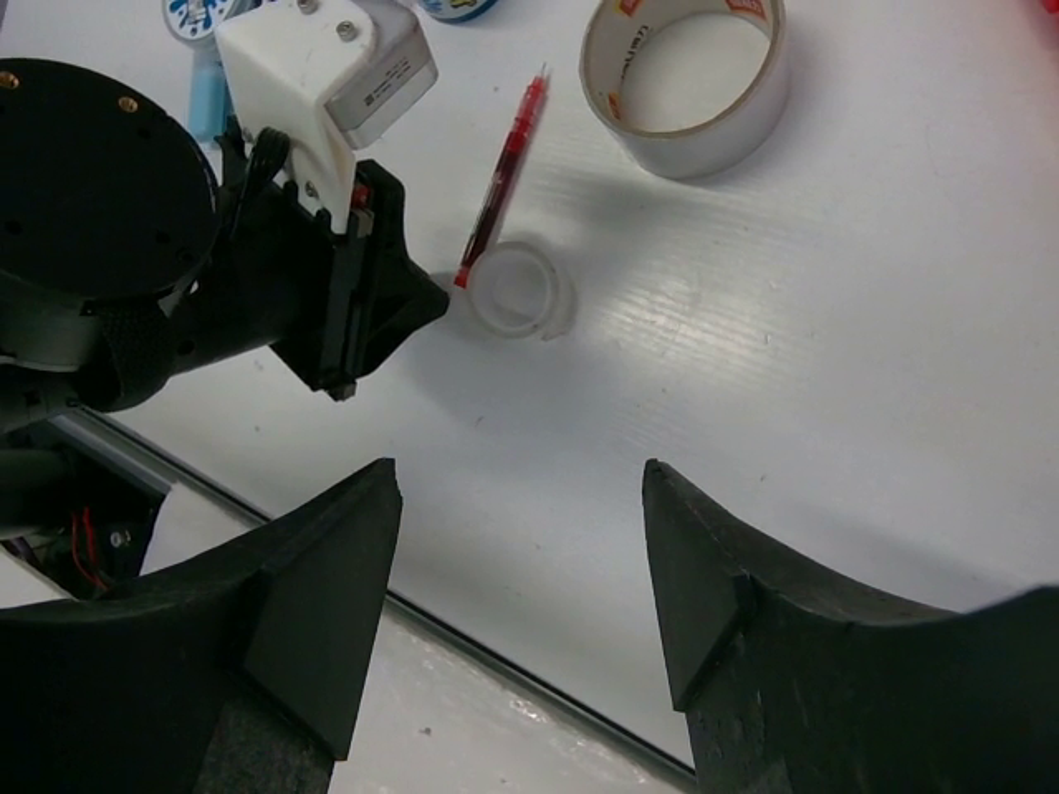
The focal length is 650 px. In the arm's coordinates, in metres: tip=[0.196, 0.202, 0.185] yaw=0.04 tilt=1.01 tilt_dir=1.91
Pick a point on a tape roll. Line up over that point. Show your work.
Tape roll: pixel (715, 144)
Where the gripper would land: (688, 457)
Error right in the picture ≈ 0.021 m
Error up in the picture ≈ 0.132 m
Picture right, in the arm's axes = (cos(yaw), sin(yaw)) = (cos(0.04), sin(0.04)) = (0.999, 0.040)
Picture up, in the arm's axes = (-sin(yaw), cos(yaw)) = (-0.040, 0.999)
Move = error right × picture right + error up × picture up = 0.021 × (0.999, 0.040) + 0.132 × (-0.040, 0.999) = (0.016, 0.133) m
Goal = tip + move = (0.196, 0.202) + (0.016, 0.133) = (0.212, 0.335) m
Length of the move = √(0.016² + 0.133²) = 0.134 m
Lined up before the move (within 0.02 m)? 0.134 ≥ 0.02, so no
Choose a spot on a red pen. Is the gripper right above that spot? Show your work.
Red pen: pixel (527, 114)
Where the gripper would land: (688, 457)
Error right in the picture ≈ -0.078 m
Error up in the picture ≈ 0.177 m
Picture right, in the arm's axes = (cos(yaw), sin(yaw)) = (cos(0.04), sin(0.04)) = (0.999, 0.040)
Picture up, in the arm's axes = (-sin(yaw), cos(yaw)) = (-0.040, 0.999)
Move = error right × picture right + error up × picture up = -0.078 × (0.999, 0.040) + 0.177 × (-0.040, 0.999) = (-0.085, 0.174) m
Goal = tip + move = (0.196, 0.202) + (-0.085, 0.174) = (0.111, 0.376) m
Length of the move = √((-0.085)² + 0.174²) = 0.194 m
Lined up (within 0.02 m)? 0.194 ≥ 0.02, so no
